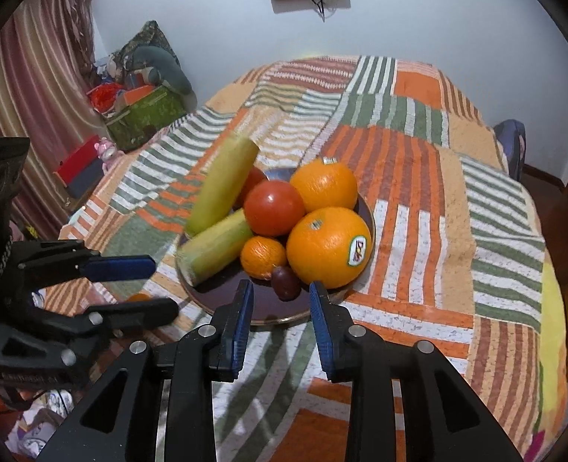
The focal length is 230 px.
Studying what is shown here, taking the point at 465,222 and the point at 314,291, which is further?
the point at 465,222

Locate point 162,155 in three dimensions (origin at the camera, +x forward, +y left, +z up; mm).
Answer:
(369, 226, 141)

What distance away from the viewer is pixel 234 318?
8.7cm

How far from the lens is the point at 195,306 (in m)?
0.185

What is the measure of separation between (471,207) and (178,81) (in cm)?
166.4

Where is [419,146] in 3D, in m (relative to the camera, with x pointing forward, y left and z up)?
(0.279, -0.199, 0.124)

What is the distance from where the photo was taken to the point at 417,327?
0.462 ft

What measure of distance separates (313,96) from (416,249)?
38.2cm

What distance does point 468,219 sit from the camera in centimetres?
19.0

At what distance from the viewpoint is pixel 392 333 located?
143 millimetres

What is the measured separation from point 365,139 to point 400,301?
245 millimetres

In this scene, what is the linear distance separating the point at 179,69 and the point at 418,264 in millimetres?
1676

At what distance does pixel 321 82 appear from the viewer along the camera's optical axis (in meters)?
0.438

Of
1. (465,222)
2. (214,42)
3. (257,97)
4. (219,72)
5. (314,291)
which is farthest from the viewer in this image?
(219,72)

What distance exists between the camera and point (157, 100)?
3.866 feet

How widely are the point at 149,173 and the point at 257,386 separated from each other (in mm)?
375

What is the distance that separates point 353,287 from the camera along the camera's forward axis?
0.174m

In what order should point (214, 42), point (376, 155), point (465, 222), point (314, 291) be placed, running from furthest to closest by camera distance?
point (214, 42) → point (376, 155) → point (465, 222) → point (314, 291)

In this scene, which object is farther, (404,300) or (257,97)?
(257,97)

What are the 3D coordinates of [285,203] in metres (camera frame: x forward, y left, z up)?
(0.167, -0.001, 0.020)

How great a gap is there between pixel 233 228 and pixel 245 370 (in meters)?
0.113

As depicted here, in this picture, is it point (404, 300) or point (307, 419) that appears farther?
point (404, 300)

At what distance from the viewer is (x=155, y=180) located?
349 mm
